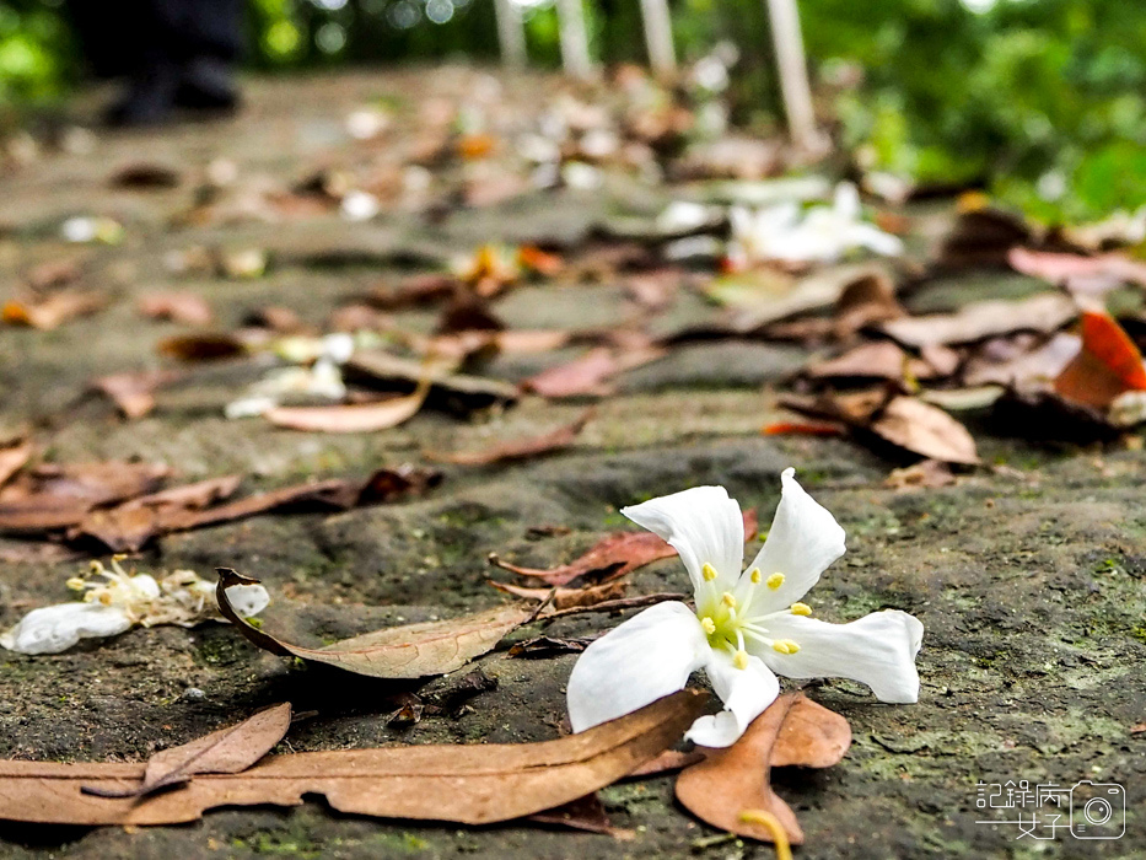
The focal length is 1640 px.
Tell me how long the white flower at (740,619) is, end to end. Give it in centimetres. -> Roughly 4.1 centimeters
